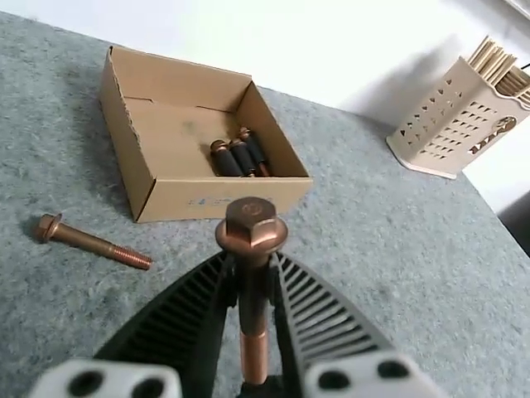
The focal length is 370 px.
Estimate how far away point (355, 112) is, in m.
0.63
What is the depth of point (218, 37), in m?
0.45
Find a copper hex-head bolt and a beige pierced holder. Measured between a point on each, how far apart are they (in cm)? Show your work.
Copper hex-head bolt: pixel (252, 236), depth ~ 10.1 cm
Beige pierced holder: pixel (451, 124), depth ~ 53.6 cm
Difference in the image plane ~ 29.3 cm
Depth difference = 53.6 - 10.1 = 43.5 cm
Distance = sqrt(difference in the image plane**2 + depth difference**2) = sqrt(29.3**2 + 43.5**2) = 52.4 cm
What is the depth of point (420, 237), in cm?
47.1
